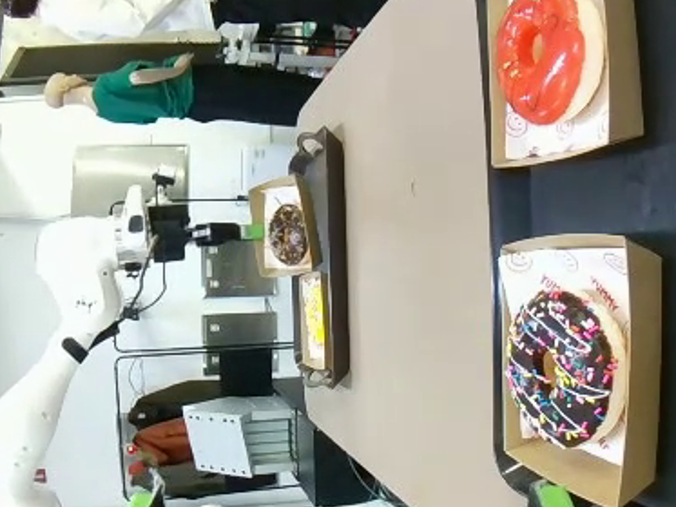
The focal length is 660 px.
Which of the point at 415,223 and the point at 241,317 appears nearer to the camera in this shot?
the point at 415,223

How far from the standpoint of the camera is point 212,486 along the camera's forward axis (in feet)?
12.846

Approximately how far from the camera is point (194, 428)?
220.3 centimetres

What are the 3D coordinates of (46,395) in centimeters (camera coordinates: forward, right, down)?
(91.3, -44.3, 20.8)

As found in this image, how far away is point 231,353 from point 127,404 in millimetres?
1909

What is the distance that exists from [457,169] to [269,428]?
5.552 ft

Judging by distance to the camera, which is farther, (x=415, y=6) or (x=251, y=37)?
(x=251, y=37)

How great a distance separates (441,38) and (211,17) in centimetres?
197.6

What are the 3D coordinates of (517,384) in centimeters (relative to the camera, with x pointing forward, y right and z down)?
(40.4, 11.5, 8.3)

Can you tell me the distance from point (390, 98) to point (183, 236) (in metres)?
0.404

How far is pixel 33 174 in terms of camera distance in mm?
4262

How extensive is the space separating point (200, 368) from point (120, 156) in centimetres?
158.1

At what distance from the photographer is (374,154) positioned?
32.14 inches

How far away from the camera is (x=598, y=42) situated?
32.9 cm

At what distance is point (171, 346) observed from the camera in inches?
173.50

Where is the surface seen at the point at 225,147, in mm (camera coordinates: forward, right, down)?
(4510, -778, -746)

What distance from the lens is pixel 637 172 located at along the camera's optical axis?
0.346 meters

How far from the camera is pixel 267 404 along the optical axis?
88.69 inches

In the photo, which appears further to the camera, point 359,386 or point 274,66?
point 274,66

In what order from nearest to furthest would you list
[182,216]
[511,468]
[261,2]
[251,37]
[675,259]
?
1. [675,259]
2. [511,468]
3. [182,216]
4. [261,2]
5. [251,37]

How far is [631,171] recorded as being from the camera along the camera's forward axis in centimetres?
35.0

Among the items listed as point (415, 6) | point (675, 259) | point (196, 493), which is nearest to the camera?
point (675, 259)

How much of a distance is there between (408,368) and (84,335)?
1.725 feet
